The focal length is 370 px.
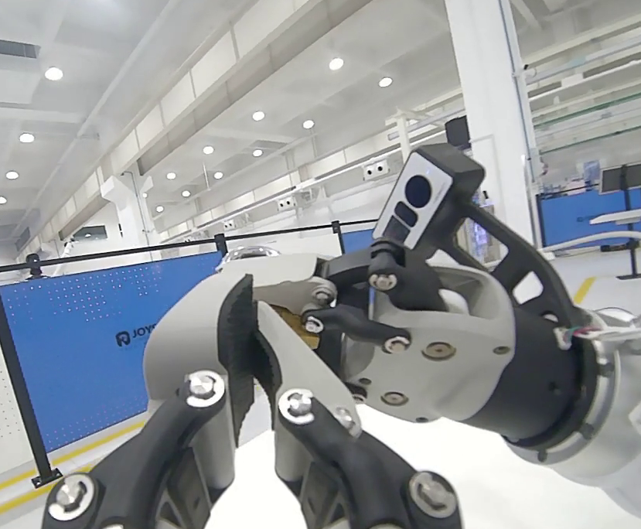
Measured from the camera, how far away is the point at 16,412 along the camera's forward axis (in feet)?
5.131

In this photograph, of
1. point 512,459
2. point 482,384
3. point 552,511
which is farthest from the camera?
point 512,459

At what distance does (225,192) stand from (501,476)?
7526mm

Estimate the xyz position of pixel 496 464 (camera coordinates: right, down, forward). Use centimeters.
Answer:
(21.1, 23.7, 43.9)

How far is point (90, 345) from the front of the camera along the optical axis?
189.8 cm

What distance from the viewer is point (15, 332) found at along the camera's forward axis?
162.4 cm

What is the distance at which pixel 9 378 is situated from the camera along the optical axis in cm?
156.7

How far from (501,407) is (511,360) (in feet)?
0.079

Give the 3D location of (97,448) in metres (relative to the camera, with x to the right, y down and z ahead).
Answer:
(-1.258, 1.038, 1.827)

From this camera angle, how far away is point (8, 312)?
5.312 feet

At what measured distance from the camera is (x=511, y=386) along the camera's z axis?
0.518 feet

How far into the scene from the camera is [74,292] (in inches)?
74.07

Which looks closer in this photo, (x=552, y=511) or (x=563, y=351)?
(x=563, y=351)

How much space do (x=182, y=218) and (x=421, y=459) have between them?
7735 mm

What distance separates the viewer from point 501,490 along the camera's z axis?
0.394 meters

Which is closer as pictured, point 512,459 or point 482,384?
point 482,384

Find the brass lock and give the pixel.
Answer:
(302, 331)

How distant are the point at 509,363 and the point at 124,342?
90.83 inches
